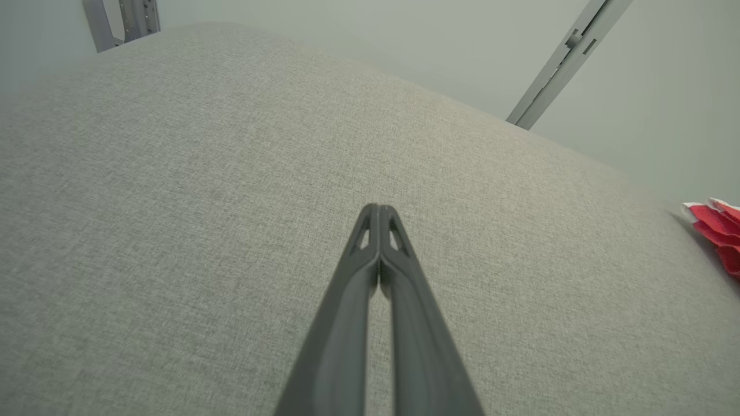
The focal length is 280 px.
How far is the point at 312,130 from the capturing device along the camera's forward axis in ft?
0.786

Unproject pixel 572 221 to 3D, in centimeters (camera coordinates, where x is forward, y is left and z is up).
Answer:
(26.5, -19.3, -2.2)

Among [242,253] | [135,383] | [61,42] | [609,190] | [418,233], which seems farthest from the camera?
[61,42]

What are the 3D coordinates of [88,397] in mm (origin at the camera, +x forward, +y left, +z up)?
(104, 112, -80)

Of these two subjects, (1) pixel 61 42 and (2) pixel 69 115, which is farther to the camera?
(1) pixel 61 42

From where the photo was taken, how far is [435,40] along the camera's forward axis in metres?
0.612

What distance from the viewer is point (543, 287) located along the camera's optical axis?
0.200 metres

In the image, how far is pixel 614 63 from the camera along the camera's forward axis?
58.7cm

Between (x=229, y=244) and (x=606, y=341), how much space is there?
0.253m

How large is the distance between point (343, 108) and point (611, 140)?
75.8 centimetres

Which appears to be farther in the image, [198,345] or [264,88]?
[264,88]

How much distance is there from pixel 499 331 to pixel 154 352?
18.1 centimetres

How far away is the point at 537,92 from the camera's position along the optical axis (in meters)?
0.652

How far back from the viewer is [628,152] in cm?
70.3

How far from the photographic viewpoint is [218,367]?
0.123m

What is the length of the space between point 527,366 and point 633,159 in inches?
32.91

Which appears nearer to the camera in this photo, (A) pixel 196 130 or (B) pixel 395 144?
(A) pixel 196 130

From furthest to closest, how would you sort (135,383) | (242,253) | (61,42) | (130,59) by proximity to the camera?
(61,42) → (130,59) → (242,253) → (135,383)

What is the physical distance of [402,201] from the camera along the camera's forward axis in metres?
0.215

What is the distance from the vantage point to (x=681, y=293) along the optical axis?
0.801 feet

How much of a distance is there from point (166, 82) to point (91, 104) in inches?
2.28

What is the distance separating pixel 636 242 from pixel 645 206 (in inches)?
4.82

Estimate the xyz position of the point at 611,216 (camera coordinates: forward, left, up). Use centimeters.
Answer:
(29.7, -26.1, -1.9)
